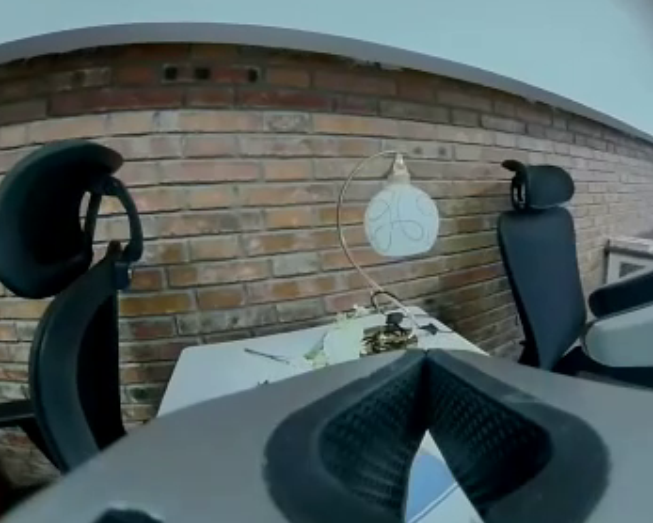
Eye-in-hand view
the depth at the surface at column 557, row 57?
23.7 inches
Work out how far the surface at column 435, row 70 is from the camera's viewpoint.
24.3 inches
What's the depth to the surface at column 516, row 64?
23.0 inches
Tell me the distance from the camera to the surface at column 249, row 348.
26.0 inches
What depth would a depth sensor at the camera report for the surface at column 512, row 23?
21.6 inches
